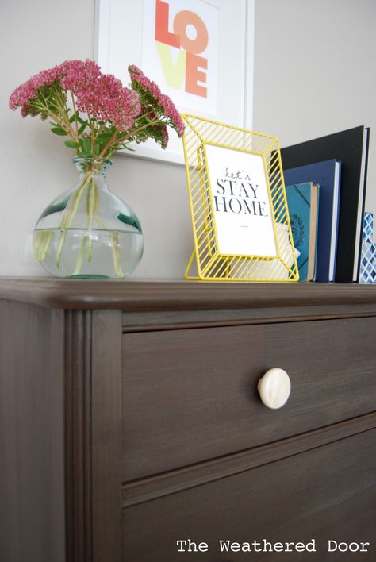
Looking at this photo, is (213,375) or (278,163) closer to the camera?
(213,375)

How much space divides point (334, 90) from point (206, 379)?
4.03 ft

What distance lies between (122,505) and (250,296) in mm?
275

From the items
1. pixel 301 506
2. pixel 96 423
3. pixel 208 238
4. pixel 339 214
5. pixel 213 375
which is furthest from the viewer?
pixel 339 214

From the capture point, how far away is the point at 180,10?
102 cm

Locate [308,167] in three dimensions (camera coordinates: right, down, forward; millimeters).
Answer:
(268, -252, 979)

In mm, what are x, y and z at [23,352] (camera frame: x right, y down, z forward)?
(-215, 93, 573)

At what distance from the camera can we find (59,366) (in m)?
0.44

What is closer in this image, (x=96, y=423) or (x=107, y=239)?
(x=96, y=423)

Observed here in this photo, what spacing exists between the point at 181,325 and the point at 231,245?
0.97 ft

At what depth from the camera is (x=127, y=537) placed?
48 centimetres

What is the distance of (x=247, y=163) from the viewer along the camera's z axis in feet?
2.76

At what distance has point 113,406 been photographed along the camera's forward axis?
0.45 metres

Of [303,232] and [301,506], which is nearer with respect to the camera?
[301,506]

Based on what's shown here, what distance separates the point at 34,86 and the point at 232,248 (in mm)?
413

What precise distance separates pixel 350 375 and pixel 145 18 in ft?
2.80

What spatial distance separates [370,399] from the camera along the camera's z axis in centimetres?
74

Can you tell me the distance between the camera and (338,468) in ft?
2.27

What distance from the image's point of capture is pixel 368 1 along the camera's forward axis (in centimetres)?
153

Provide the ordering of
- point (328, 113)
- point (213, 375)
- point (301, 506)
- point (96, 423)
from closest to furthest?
point (96, 423), point (213, 375), point (301, 506), point (328, 113)

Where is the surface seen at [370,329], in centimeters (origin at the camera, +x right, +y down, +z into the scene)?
(30, 8, 73)

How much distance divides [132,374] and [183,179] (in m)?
0.70

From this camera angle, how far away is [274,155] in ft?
3.27
